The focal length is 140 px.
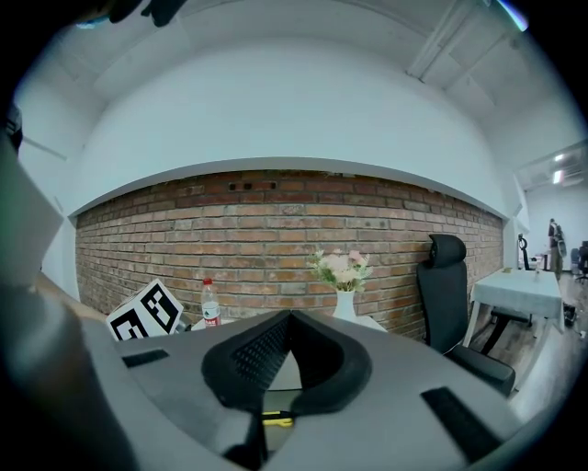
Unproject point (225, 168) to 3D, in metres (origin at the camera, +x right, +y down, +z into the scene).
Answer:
(-0.290, -0.290, 0.517)

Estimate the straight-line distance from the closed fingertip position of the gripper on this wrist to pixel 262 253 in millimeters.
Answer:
484

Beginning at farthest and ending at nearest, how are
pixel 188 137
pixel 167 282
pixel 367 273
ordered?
1. pixel 167 282
2. pixel 188 137
3. pixel 367 273

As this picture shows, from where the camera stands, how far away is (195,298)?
21.43 inches

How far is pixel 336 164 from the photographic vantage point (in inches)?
19.66

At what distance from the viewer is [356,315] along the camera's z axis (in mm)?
568

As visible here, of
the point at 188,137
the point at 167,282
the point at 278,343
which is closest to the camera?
the point at 278,343

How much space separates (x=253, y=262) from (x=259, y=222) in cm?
17.4

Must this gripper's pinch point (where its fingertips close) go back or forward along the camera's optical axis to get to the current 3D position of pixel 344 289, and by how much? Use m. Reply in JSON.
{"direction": "forward", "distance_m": 0.286}

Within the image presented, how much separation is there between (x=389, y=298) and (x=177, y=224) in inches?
43.42

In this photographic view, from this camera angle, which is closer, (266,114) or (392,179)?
(266,114)

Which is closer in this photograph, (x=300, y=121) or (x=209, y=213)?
(x=300, y=121)

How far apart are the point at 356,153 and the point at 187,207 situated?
31.16 inches

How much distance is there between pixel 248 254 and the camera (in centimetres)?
57.0

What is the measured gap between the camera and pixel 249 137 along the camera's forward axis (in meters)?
0.467

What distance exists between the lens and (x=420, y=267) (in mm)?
498

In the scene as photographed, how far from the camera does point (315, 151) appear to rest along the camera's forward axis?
47.1 centimetres

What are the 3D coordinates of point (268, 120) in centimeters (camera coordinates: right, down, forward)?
(-10.7, -49.2, 47.6)

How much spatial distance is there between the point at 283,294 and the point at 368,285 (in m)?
0.392

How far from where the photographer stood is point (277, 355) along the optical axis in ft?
0.275

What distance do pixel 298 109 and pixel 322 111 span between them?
0.350ft

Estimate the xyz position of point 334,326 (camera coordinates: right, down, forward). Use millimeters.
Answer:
(26, 58, 80)

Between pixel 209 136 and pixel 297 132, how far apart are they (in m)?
0.377

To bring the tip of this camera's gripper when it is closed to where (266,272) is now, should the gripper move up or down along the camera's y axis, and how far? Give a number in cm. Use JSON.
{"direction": "down", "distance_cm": 9.6}

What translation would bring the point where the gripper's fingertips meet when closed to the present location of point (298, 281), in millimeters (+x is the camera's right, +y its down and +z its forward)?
(23, 131, 464)

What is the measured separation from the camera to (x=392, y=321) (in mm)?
570

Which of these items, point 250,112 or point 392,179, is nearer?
point 250,112
